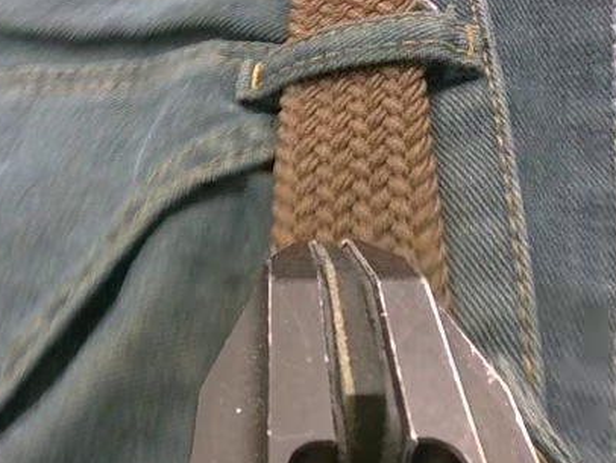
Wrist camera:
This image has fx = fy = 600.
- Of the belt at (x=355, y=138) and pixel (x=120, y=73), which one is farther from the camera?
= pixel (x=120, y=73)
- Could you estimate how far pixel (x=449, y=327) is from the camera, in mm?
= 67
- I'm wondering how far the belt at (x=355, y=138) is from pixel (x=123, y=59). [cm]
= 8.0
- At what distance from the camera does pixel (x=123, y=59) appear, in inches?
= 6.4
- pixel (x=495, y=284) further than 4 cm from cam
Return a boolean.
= True
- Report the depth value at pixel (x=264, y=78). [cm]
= 13.5
